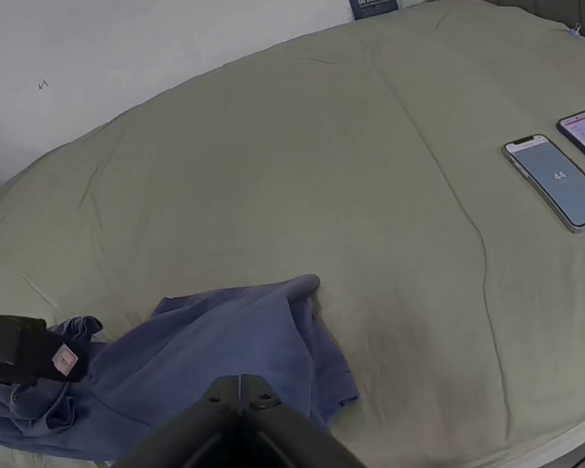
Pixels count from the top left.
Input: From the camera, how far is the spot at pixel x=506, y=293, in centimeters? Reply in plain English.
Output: Seen from the camera, the spot at pixel x=506, y=293 lies at a depth of 24.3cm.
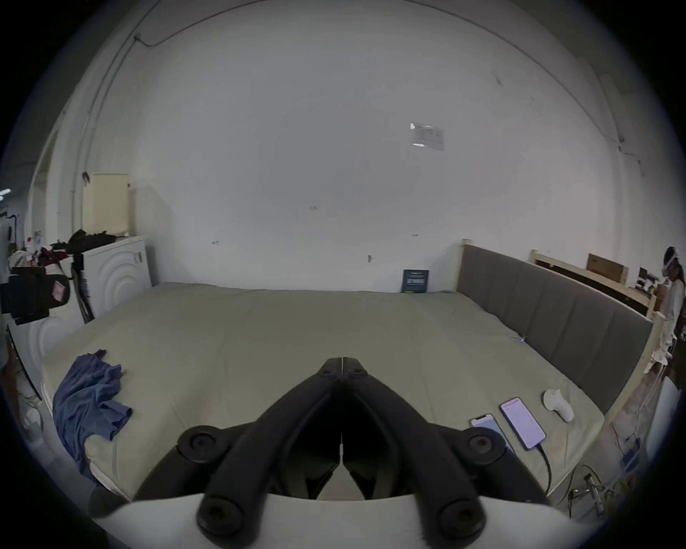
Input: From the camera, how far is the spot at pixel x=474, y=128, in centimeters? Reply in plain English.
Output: Seen from the camera, the spot at pixel x=474, y=128 lies at a depth of 96.2cm.
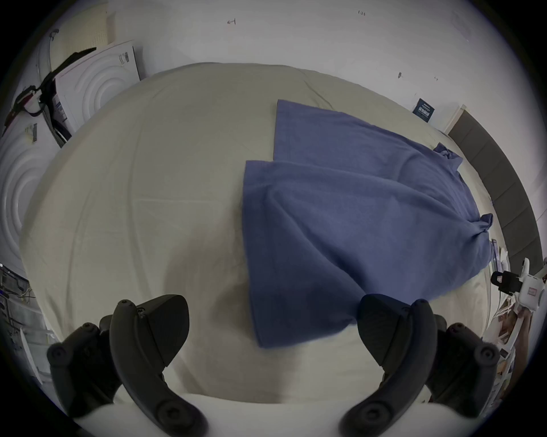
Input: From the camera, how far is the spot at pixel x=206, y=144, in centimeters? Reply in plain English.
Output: Seen from the camera, the spot at pixel x=206, y=144 lies at a depth of 16.7cm.
